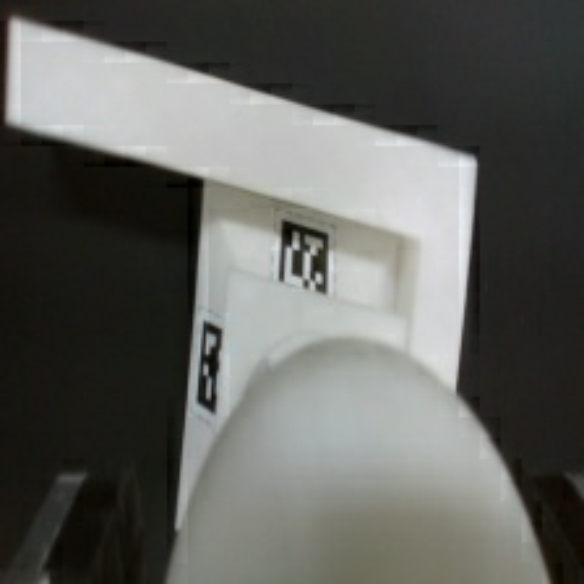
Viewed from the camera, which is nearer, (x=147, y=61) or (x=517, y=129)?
(x=147, y=61)

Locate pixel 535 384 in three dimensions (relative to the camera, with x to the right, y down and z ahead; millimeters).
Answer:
(117, 27, 203)

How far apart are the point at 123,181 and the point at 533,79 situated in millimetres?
189

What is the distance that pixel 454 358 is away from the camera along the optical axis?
0.167 m

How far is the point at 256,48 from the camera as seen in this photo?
18.2cm

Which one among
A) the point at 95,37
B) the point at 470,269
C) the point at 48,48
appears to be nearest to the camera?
the point at 48,48

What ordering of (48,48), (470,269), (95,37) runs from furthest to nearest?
(470,269)
(95,37)
(48,48)

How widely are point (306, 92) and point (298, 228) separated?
37 mm

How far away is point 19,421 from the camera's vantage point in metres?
0.181

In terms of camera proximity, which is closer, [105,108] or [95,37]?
[105,108]

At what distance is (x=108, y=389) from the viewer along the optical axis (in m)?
0.184

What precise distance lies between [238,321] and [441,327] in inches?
3.38

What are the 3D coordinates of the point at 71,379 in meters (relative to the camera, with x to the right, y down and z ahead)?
(-0.099, 0.023, 0.182)

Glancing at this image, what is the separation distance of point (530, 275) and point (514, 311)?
0.012 metres

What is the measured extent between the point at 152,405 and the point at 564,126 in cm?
20.6

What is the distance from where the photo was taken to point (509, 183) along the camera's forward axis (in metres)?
0.196

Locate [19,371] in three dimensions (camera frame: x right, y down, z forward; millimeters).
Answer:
(-120, 21, 180)

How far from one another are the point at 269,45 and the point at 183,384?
0.094 metres

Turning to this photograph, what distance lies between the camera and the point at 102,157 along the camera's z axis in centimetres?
17.9

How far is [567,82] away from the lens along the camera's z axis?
0.641 feet

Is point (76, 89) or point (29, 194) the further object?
point (29, 194)

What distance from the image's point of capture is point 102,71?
14.8cm

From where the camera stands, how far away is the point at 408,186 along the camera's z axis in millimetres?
160
